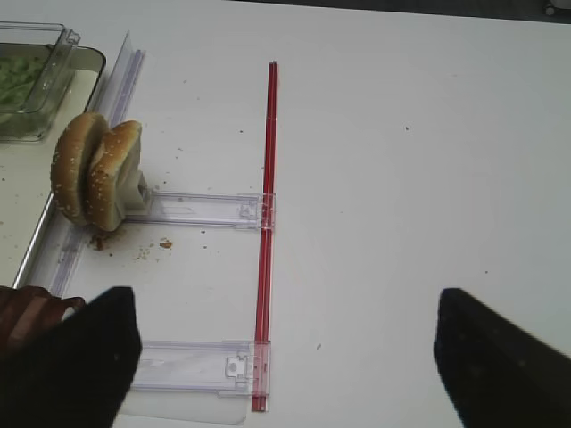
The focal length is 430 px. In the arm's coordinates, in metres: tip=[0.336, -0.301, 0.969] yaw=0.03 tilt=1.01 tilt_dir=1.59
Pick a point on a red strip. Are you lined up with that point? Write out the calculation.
Red strip: pixel (268, 232)
Spot straight below the gripper: below the picture
Error right in the picture: about -0.010 m
Error up in the picture: about 0.166 m
Picture right, in the arm's axes = (cos(yaw), sin(yaw)) = (cos(0.03), sin(0.03)) = (1.000, 0.030)
Picture up, in the arm's axes = (-sin(yaw), cos(yaw)) = (-0.030, 1.000)
Move = error right * picture right + error up * picture up = -0.010 * (1.000, 0.030) + 0.166 * (-0.030, 1.000) = (-0.015, 0.166) m
Goal = tip + move = (0.336, -0.301) + (-0.015, 0.166) = (0.321, -0.135) m
Distance to move = sqrt((-0.015)^2 + 0.166^2) = 0.167 m
Lined up (within 0.02 m)? 0.167 >= 0.02, so no
